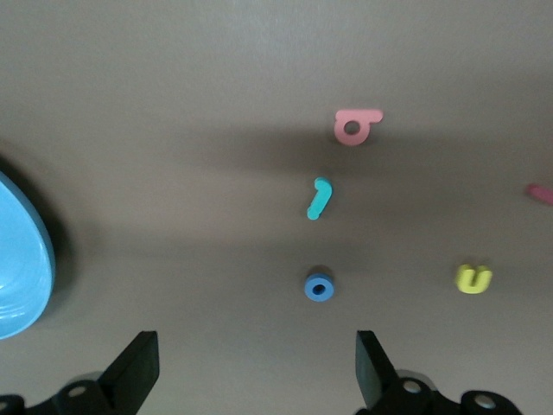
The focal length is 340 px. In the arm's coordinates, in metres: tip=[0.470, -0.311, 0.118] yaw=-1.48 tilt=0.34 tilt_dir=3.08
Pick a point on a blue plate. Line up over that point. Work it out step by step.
Blue plate: at (28, 263)
Spot straight below the gripper: (273, 225)
Offset right in the picture ~ -0.216 m
Offset up in the picture ~ -0.035 m
Picture right, in the arm's axes = (cos(yaw), sin(yaw)) = (cos(-1.48), sin(-1.48)) = (0.091, -0.996)
Picture up, in the arm's axes = (-sin(yaw), cos(yaw)) = (0.996, 0.091)
Move = offset right * picture right + offset up * picture up = -0.216 * (0.091, -0.996) + (-0.035) * (0.996, 0.091) = (-0.055, 0.212) m
New position = tip + move = (0.470, -0.311) + (-0.055, 0.212) = (0.415, -0.099) m
Length of the move = sqrt((-0.055)**2 + 0.212**2) = 0.219 m
Lined up before the move (within 0.02 m)? 0.219 >= 0.02, so no
